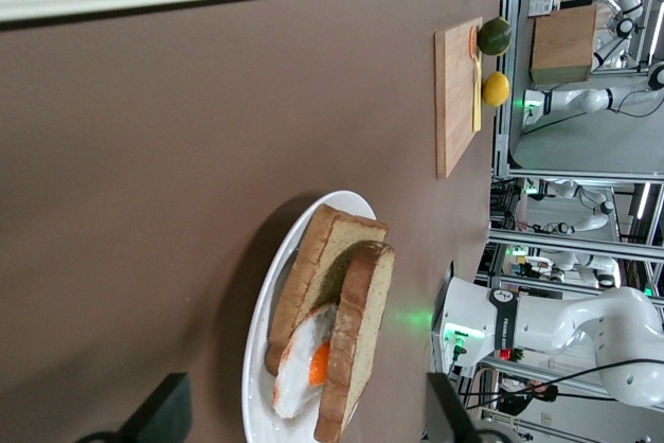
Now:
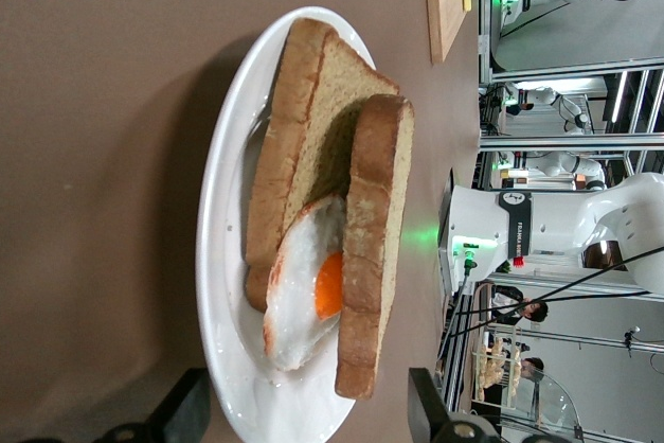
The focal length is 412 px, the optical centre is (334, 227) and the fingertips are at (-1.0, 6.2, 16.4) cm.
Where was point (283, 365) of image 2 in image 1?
[282, 414]
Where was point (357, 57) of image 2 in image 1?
[355, 221]
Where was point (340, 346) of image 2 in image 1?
[321, 406]
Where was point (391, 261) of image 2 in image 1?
[365, 351]
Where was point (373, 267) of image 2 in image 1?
[347, 357]
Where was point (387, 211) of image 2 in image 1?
[359, 323]
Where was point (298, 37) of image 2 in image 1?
[318, 216]
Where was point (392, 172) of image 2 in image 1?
[366, 299]
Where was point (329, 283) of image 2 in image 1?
[320, 362]
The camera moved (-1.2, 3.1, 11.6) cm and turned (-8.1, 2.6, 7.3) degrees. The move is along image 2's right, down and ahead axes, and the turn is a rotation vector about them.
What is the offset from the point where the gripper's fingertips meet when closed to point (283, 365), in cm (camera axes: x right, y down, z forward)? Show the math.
In image 1: (282, 414)
Lens distortion: small, but the parallax is too slight for a reliable depth
Estimated depth ≈ 19.5 cm
Right of the camera = (x − centre x) × depth / focal length = (283 − 334) × 19.5 / 412 = -2.4 cm
Down from the camera = (y − centre y) × depth / focal length = (365 − 227) × 19.5 / 412 = 6.5 cm
Offset = (right, down, depth) − fingertips = (-2.4, 6.5, 19.5) − (-1.0, 6.2, 16.4) = (-1.4, 0.3, 3.1) cm
Between the fingers? no
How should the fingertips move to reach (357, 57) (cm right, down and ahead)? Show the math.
In image 1: (355, 221)
Lens distortion: small
With the camera's turn undone = (355, 221) rotated by (8.1, -2.6, -7.3) degrees = (332, 161)
Parallax in y = 161 − 57 = 104 px
Pixels from centre = 161 − 227 = -66 px
Depth = (focal length × move down − pixels from centre × move ahead) / parallax = (412 × 3.1 − (-66) × 11.6) / 104 = (1277.2 − (-765.6)) / 104 = 2042.8 / 104 = 19.6 cm
Right of the camera = (x − centre x) × depth / focal length = (357 − 334) × 19.6 / 412 = 1.1 cm
Down from the camera = (y − centre y) × depth / focal length = (57 − 227) × 19.6 / 412 = -8.1 cm
Offset = (right, down, depth) − fingertips = (1.1, -8.1, 19.6) − (-1.0, 6.2, 16.4) = (2.1, -14.3, 3.2) cm
Between the fingers? no
